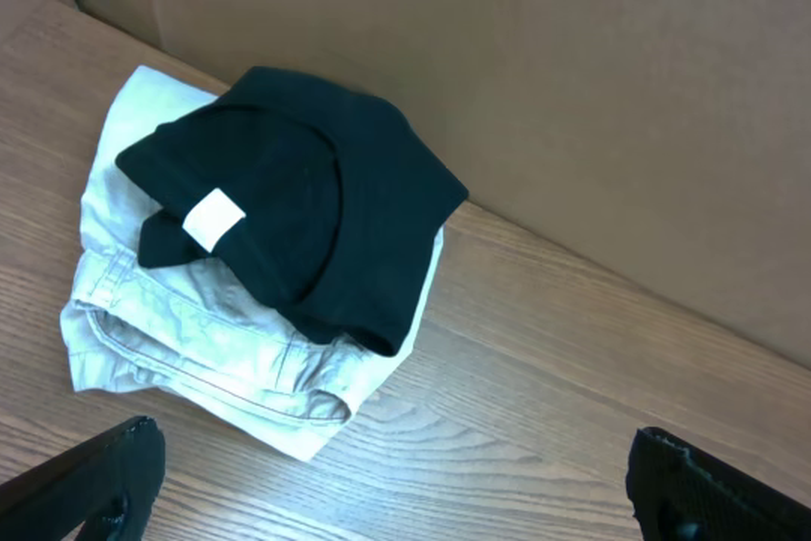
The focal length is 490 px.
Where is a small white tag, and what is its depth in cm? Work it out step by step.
Location: (215, 212)
Edges: (194, 237), (231, 199)
Size in the image = √((231 - 194)² + (237 - 199)²) = 53 px
Actual size ≈ 3.3 cm
Depth = focal length · actual size / size in the image = 490 · 3.3 / 53 = 30.5 cm
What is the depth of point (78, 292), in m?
0.302
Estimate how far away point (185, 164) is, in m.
0.326
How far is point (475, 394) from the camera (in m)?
0.508
